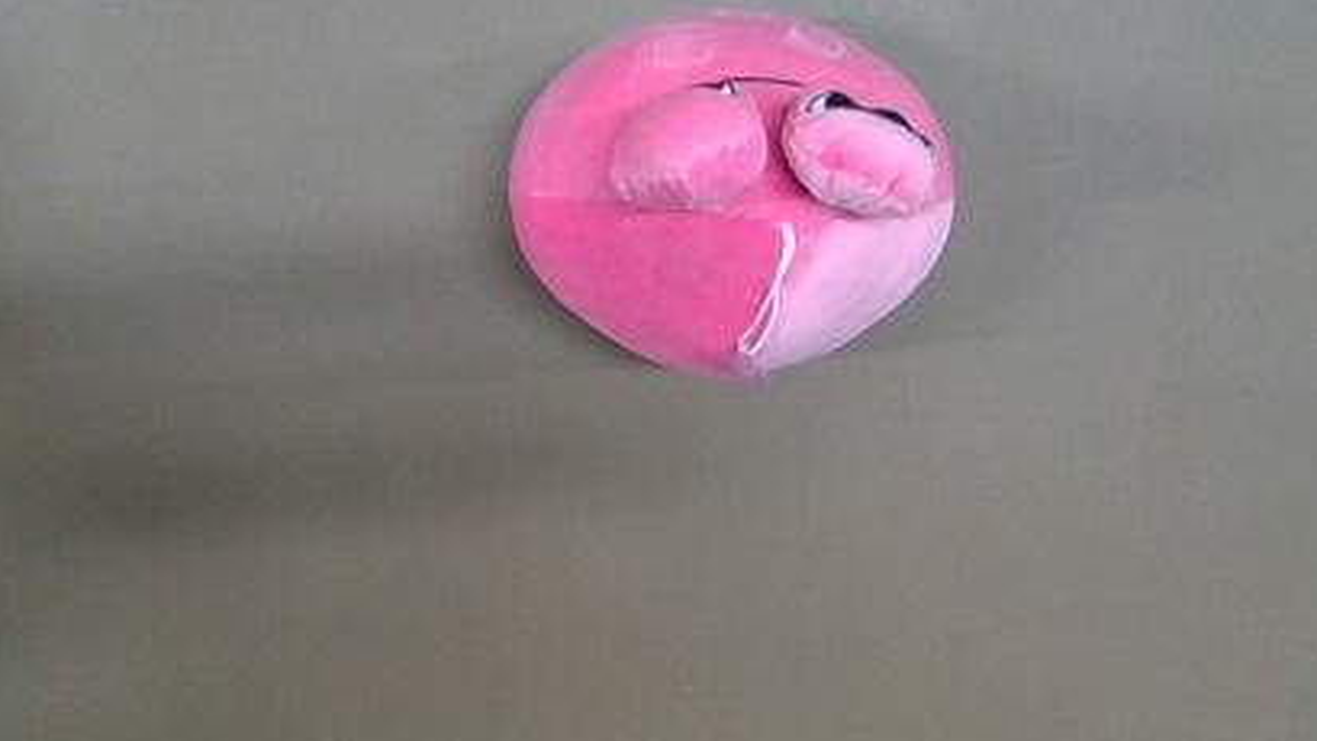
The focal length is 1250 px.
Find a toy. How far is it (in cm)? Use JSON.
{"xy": [729, 175], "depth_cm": 41.7}
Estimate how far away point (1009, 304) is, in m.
0.619
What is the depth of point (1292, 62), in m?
0.588
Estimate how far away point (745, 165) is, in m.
0.417
